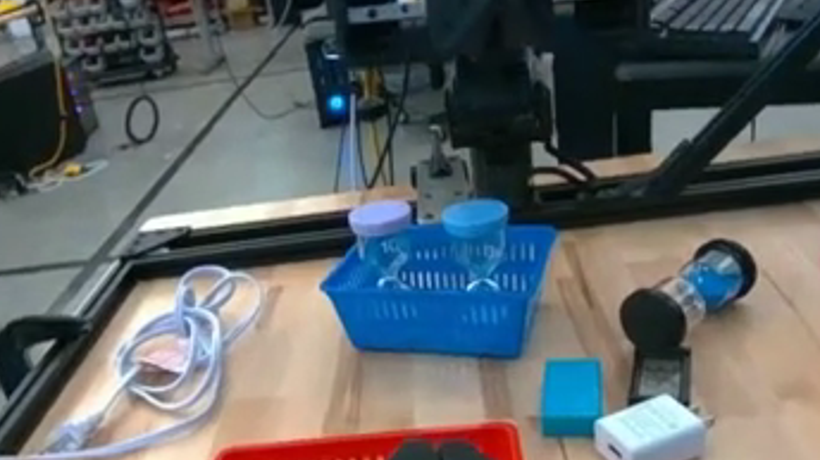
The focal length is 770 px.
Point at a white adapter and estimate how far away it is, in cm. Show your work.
Position in the image: (647, 437)
Edge pixels: (602, 456), (700, 418)
Span in pixels = √((700 - 602)² + (456 - 418)²) = 105 px
Real span ≈ 5.5 cm
Depth = focal length × real span / span in pixels = 770 × 5.5 / 105 = 40.3 cm
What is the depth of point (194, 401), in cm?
54.3
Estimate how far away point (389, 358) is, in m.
0.563
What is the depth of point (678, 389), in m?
0.465
